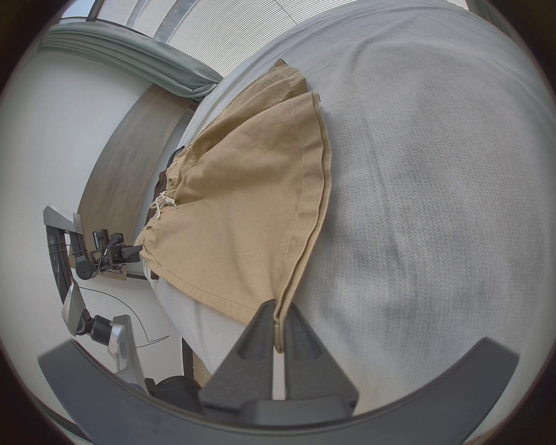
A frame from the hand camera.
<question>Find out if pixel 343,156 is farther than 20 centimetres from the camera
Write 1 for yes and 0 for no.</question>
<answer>0</answer>
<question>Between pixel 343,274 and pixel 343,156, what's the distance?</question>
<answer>9.1 centimetres.</answer>
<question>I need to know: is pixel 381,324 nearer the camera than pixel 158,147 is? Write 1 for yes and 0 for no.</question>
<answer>1</answer>
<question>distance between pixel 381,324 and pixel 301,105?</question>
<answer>16.8 centimetres.</answer>
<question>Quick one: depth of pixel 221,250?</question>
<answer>17.0 centimetres.</answer>
